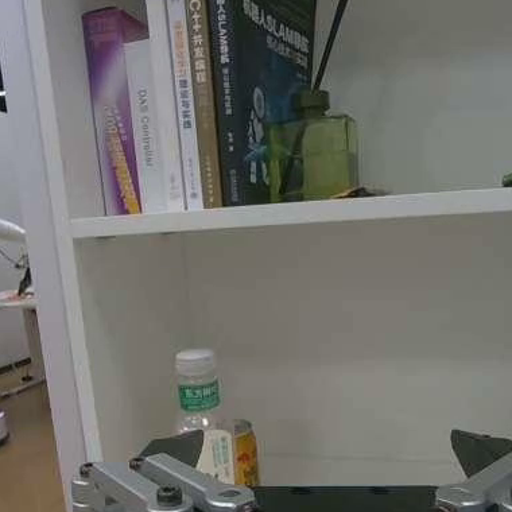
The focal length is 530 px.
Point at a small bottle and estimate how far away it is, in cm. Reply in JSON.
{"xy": [313, 148], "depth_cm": 55.2}
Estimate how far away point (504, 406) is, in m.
0.68
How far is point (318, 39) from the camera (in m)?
0.65
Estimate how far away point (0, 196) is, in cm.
438.9
